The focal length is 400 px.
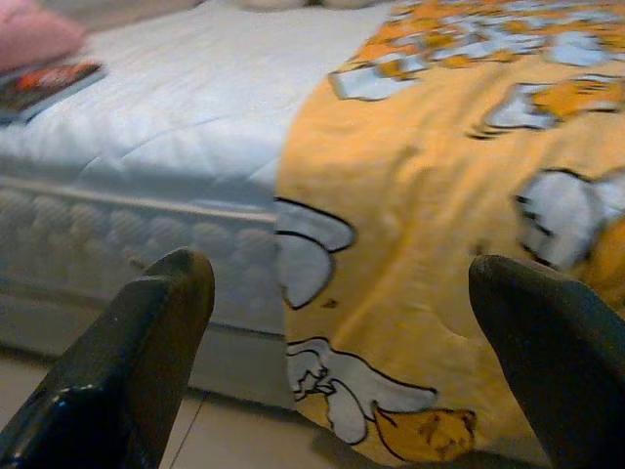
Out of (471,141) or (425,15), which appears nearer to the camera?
(471,141)

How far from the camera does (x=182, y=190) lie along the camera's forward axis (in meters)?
0.514

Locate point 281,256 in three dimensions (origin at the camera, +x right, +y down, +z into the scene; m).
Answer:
(-0.040, 0.029, 0.493)

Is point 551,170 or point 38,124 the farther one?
point 38,124

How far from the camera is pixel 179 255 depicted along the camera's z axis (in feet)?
0.303

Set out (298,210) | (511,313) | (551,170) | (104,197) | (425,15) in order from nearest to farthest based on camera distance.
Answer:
(511,313) → (551,170) → (298,210) → (104,197) → (425,15)

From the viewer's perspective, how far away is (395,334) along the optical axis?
0.462 metres

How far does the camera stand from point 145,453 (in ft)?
0.212

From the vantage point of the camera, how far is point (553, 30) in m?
0.799

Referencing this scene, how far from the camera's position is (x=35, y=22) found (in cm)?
74.5

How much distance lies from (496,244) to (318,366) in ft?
0.975

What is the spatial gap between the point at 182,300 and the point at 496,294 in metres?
0.068

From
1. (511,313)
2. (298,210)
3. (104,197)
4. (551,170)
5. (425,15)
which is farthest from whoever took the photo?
(425,15)

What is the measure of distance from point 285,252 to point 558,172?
1.010 ft

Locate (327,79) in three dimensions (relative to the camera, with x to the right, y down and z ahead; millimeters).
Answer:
(20, -222, 566)

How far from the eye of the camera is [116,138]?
21.41 inches

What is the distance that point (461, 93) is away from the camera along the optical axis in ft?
1.612

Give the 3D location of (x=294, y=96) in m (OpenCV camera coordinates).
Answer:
(-0.028, -0.199, 0.570)

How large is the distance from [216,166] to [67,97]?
341mm

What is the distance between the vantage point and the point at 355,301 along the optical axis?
0.481 meters

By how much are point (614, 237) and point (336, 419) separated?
1.366 feet

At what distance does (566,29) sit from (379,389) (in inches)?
32.02

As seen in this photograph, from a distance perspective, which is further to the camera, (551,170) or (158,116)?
(158,116)
